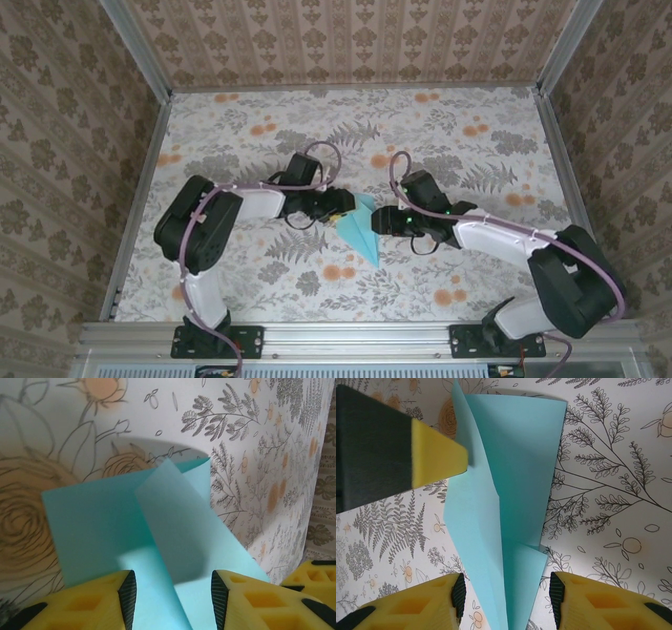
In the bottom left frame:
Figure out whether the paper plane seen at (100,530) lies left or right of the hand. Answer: left
